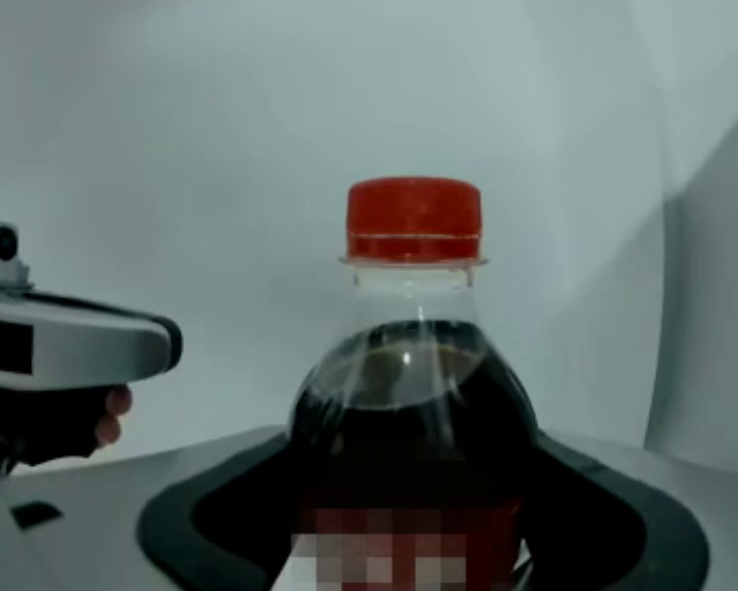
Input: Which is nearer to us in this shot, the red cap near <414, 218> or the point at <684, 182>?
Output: red cap near <414, 218>
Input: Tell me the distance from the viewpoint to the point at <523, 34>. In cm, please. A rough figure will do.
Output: 31
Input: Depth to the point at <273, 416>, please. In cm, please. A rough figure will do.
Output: 32
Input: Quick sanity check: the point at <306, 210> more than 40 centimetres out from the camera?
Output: no
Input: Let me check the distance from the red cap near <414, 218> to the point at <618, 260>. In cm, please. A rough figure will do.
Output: 39
